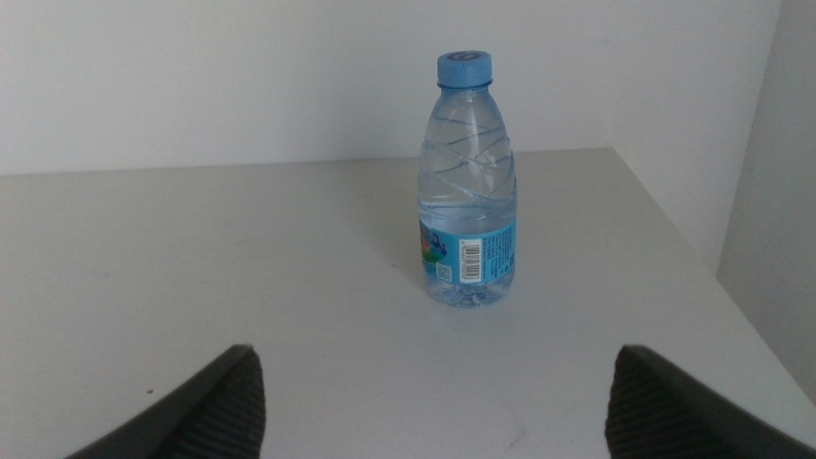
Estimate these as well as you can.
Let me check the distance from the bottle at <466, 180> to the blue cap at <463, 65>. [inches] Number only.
2.7
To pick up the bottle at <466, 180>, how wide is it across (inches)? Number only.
2.4
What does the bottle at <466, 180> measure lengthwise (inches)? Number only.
6.6
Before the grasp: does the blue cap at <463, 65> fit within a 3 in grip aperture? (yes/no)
yes
